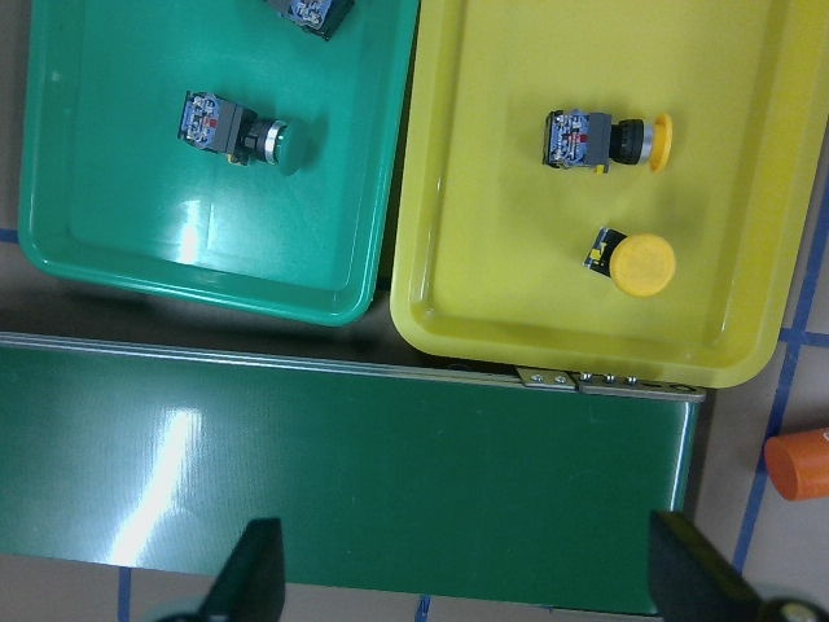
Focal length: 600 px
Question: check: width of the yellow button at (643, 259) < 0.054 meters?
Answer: Yes.

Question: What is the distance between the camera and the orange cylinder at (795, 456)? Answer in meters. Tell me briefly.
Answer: From the lens, the orange cylinder at (795, 456) is about 0.419 meters away.

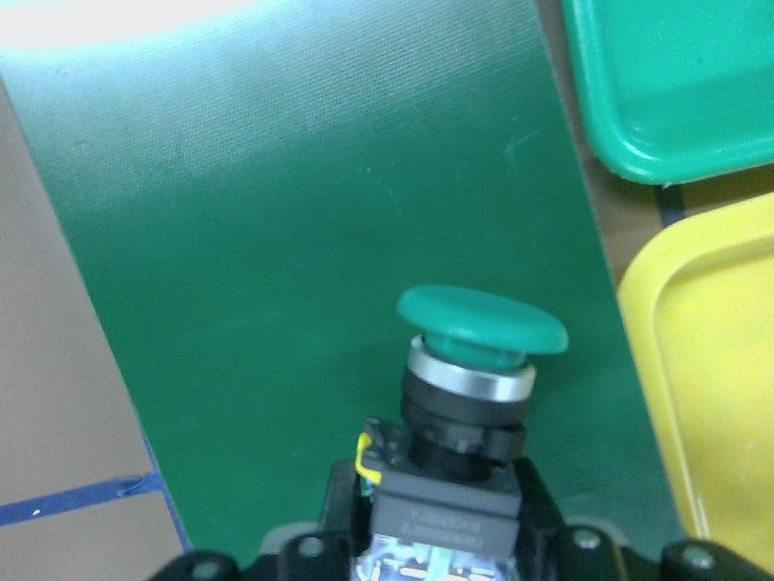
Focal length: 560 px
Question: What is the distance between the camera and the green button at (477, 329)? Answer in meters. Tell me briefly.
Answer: From the lens, the green button at (477, 329) is about 0.129 meters away.

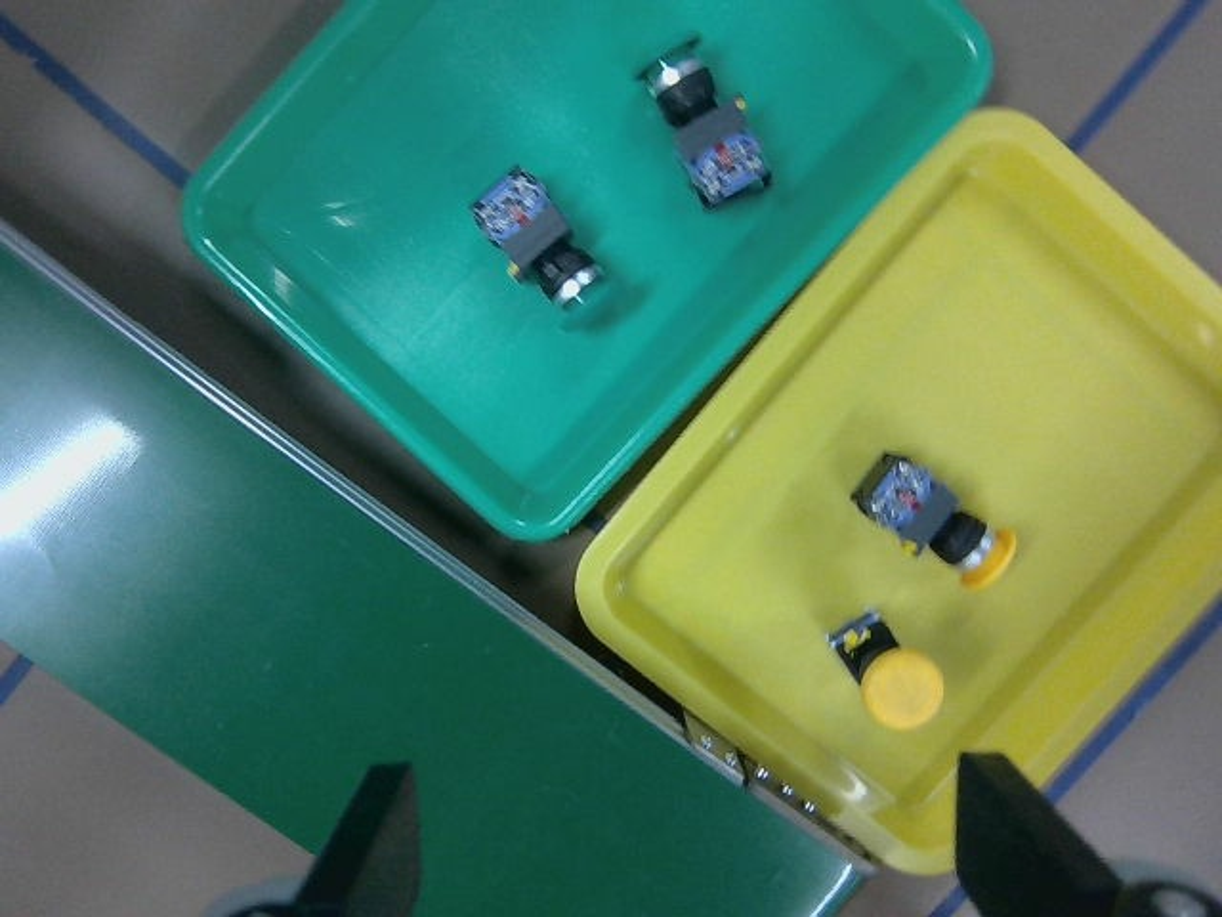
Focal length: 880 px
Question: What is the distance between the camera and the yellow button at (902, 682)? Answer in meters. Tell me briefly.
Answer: From the lens, the yellow button at (902, 682) is about 0.407 meters away.

